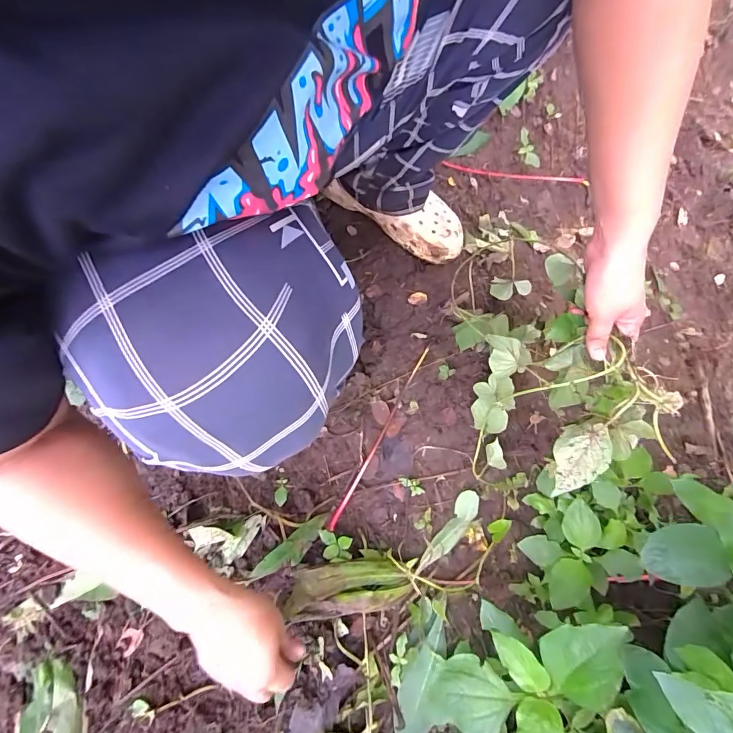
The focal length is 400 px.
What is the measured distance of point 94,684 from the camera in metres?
0.486

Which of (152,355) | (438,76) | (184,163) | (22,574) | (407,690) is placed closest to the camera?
(184,163)

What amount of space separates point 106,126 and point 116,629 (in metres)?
0.571

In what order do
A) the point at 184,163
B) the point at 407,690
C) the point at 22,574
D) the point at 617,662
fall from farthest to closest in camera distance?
the point at 22,574, the point at 407,690, the point at 617,662, the point at 184,163

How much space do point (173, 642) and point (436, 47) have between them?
2.228 ft

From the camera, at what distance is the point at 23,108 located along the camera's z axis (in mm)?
134

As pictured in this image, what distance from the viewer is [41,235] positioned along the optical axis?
16.5 centimetres

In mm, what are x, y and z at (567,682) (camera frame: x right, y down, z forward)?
(166, 259, 326)

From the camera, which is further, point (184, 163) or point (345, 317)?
point (345, 317)

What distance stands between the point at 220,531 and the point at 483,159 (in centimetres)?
81.8

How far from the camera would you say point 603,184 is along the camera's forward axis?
0.344 m

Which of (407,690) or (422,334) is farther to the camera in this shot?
(422,334)

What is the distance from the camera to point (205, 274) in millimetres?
208

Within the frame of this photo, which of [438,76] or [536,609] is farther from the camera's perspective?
[536,609]

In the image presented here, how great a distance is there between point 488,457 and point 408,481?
0.117 meters

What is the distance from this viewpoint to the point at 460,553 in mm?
546

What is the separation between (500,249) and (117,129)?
0.679 m

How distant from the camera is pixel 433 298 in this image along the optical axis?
646 mm

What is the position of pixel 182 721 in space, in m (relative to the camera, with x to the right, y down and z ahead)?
(-0.209, 0.405, 0.468)

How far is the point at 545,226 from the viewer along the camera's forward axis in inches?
32.20

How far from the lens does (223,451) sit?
0.218 m

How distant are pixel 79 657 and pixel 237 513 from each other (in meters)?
0.237

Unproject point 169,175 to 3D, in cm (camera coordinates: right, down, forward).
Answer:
(-8.1, -7.9, 17.1)
